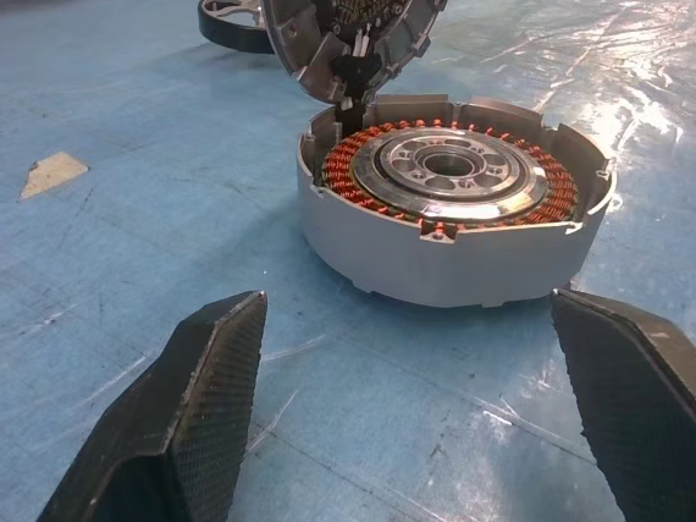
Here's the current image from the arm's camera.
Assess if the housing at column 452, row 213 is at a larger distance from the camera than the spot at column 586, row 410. Yes.
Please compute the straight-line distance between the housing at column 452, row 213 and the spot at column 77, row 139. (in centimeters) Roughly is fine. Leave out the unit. 19
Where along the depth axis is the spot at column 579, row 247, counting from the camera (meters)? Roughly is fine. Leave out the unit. 0.13
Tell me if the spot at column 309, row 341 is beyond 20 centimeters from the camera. No.
